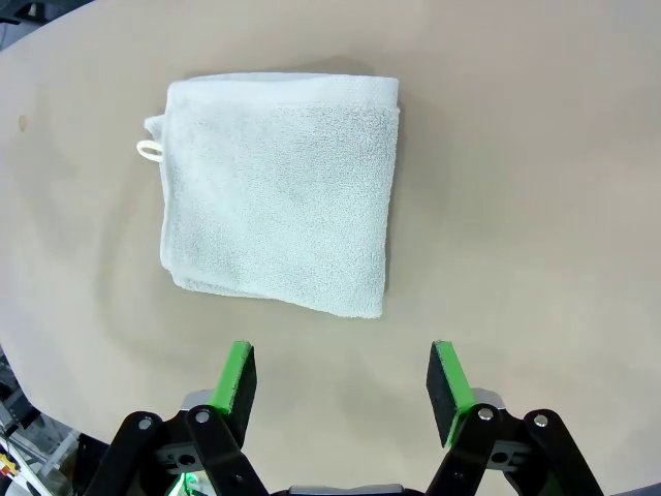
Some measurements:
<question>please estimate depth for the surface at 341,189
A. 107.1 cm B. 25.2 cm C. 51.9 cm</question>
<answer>B.</answer>
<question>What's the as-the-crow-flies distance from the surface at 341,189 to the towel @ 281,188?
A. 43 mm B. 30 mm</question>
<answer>A.</answer>
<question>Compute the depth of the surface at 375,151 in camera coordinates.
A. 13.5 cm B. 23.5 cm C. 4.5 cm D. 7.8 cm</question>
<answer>B.</answer>
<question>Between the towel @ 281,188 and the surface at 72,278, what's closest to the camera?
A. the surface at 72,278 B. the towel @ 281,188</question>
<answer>B.</answer>
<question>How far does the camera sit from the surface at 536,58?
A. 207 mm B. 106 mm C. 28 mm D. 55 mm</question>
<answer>A.</answer>
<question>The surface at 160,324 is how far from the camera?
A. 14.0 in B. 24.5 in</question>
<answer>A.</answer>
